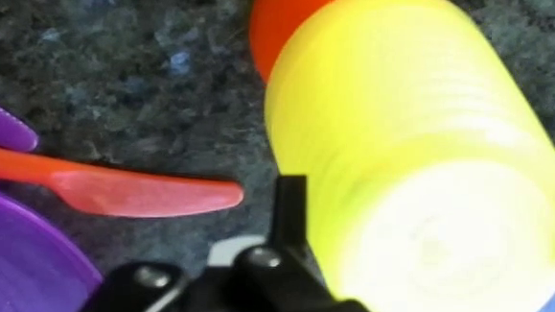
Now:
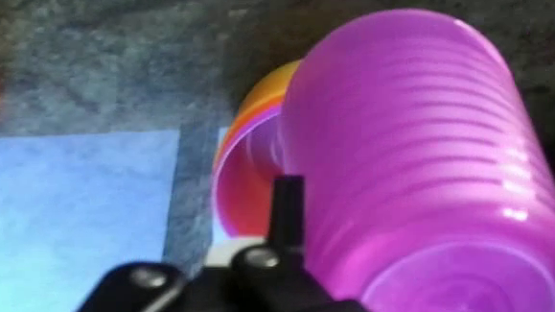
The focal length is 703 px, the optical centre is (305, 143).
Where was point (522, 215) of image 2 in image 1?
moved
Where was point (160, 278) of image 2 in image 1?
on the gripper
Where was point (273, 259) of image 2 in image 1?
on the gripper
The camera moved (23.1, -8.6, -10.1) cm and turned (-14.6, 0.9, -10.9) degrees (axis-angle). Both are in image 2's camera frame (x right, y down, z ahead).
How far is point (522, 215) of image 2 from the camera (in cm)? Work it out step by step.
Match in image 1: it moved, so can't triangulate
Depth ≈ 14.0 cm
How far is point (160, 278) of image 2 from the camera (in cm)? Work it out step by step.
Match in image 1: it moves with the camera, so can't triangulate
Depth ≈ 11.4 cm
